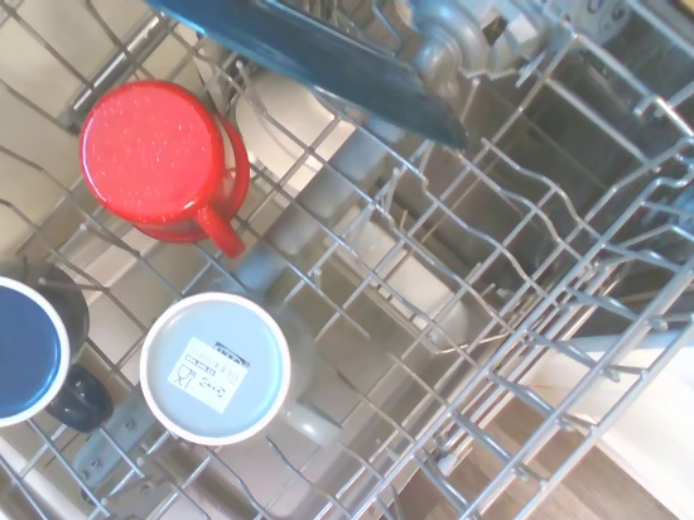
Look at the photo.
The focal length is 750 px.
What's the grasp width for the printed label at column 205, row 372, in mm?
roughly 32 millimeters

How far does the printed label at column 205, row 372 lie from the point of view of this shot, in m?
0.374 meters from the camera.

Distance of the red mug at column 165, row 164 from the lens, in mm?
Maybe 417 millimeters.

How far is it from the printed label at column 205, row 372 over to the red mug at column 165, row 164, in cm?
I'd say 12.2 centimeters.

